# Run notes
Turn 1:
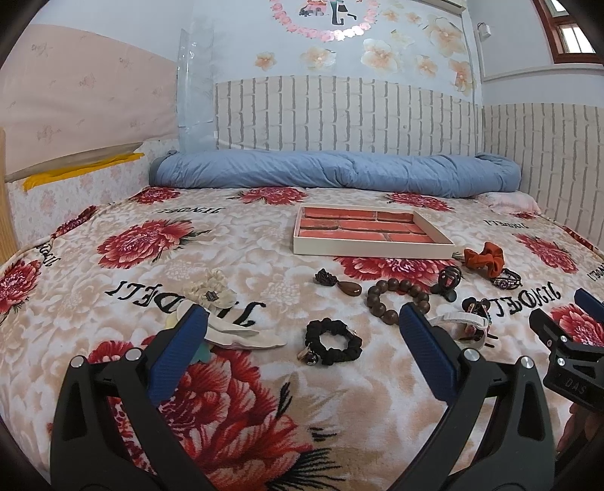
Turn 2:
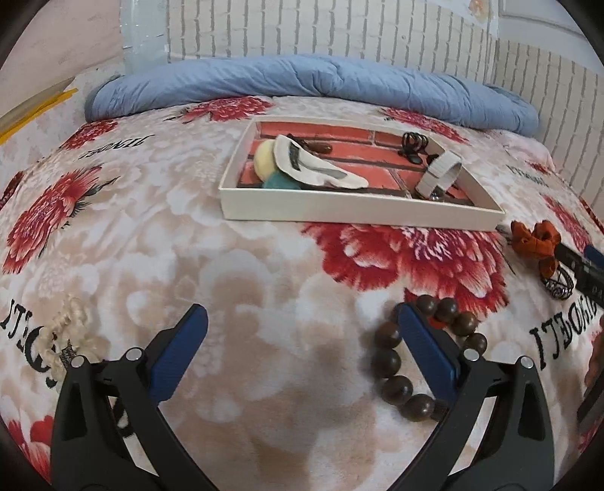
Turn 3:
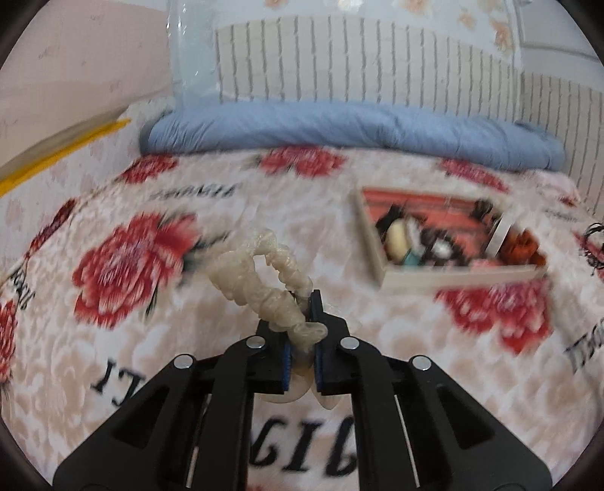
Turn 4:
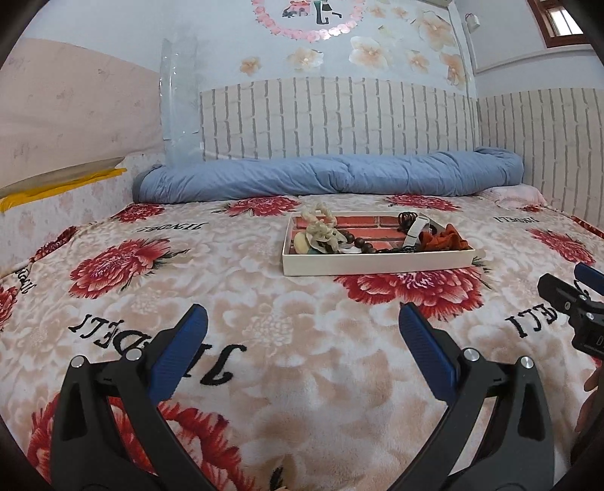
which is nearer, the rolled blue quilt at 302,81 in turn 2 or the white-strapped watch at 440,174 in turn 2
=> The white-strapped watch.
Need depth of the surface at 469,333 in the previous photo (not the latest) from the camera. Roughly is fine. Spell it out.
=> Twenty centimetres.
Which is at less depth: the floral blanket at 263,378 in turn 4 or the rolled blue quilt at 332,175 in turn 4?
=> The floral blanket.
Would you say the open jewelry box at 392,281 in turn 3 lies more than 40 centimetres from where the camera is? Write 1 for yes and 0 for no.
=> 0
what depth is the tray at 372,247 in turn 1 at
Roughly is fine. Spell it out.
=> Forty-one centimetres.
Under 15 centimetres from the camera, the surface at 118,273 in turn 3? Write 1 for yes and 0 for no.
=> 0
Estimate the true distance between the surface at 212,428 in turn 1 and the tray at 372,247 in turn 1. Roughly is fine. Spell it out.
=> Thirty-seven centimetres.
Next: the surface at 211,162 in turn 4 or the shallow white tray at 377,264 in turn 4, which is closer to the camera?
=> The shallow white tray at 377,264 in turn 4.
